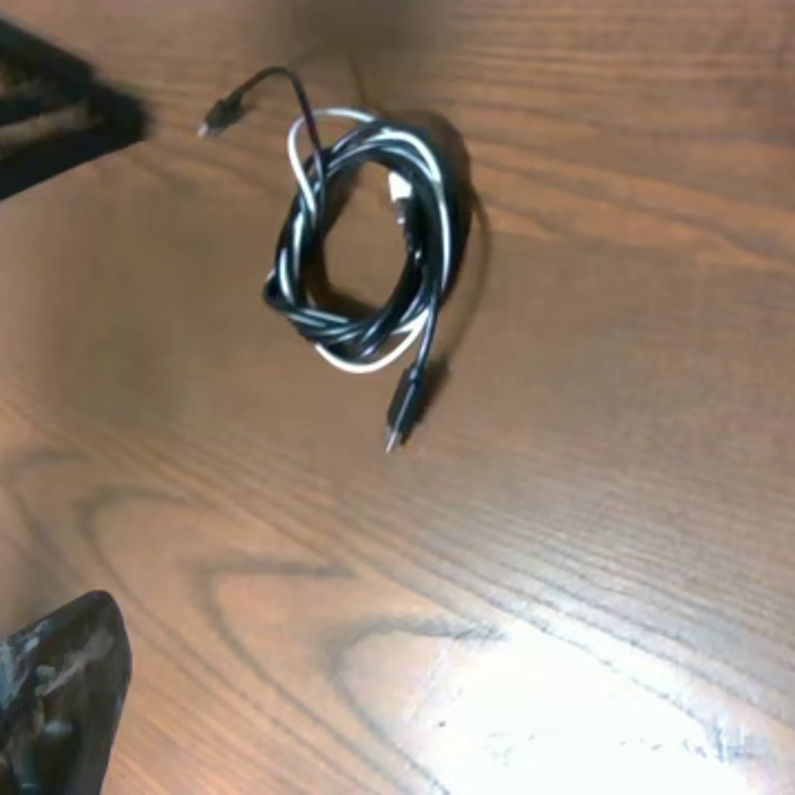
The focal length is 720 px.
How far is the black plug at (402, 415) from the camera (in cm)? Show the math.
Real size ≈ 4.6 cm
Opposite edges: (388, 452), (423, 366)
Size in the image = sqrt((423 - 388)^2 + (452 - 366)^2) = 93 px
Depth = focal length * real size / size in the image = 720 * 4.6 / 93 = 35.6 cm
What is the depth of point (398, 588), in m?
0.342
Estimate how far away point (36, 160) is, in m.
0.234
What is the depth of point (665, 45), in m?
0.312
